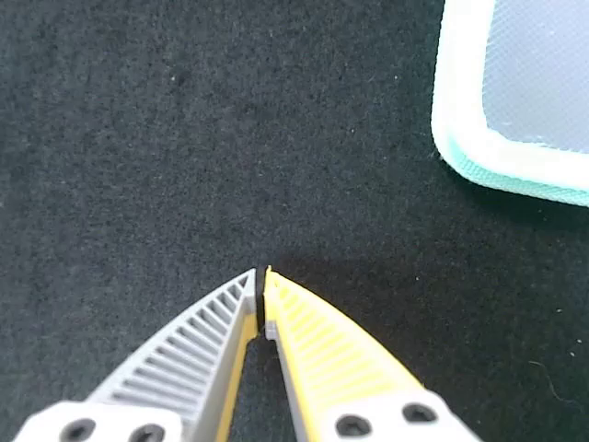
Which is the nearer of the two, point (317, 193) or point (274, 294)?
point (274, 294)

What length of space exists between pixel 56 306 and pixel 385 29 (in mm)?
164

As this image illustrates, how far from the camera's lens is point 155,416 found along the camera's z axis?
74 millimetres

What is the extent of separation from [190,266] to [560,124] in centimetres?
14.6

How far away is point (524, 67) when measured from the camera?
15.6cm

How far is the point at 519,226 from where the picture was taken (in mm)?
157

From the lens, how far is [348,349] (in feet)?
0.316

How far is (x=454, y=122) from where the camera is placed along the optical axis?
143 millimetres

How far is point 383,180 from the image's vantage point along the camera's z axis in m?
0.159

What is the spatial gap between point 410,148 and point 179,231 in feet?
0.306

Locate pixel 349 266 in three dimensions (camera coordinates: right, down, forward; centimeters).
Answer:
(2.4, 1.9, 15.6)

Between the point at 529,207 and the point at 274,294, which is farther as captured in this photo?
the point at 529,207

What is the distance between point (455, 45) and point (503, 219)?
0.215 feet

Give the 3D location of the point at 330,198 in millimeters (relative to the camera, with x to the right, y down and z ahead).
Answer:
(18, -7, 159)

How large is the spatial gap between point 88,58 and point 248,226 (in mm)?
91

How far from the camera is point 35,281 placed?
0.516 feet

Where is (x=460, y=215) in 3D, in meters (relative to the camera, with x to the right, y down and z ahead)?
(0.066, 0.000, 0.157)

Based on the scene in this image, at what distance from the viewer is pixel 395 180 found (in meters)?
0.159

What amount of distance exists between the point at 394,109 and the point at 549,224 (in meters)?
0.072

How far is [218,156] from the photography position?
0.161 meters
